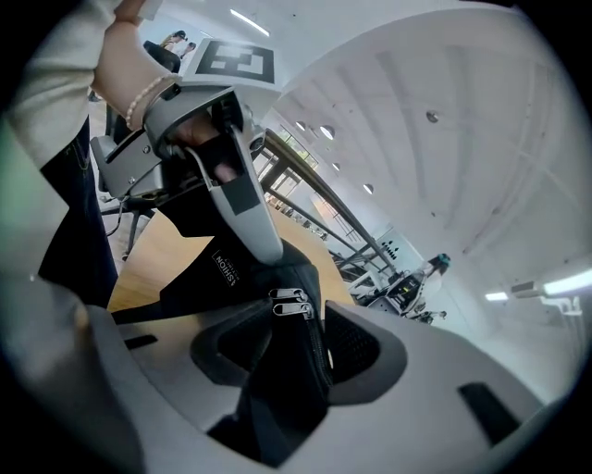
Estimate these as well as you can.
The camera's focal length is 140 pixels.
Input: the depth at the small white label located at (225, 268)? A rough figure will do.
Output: 12 cm.
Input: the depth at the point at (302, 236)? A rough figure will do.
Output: 71 cm.
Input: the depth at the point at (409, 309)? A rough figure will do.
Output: 106 cm.
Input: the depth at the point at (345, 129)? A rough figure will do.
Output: 413 cm.
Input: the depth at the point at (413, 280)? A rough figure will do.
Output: 114 cm.
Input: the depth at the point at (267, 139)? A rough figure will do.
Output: 54 cm.
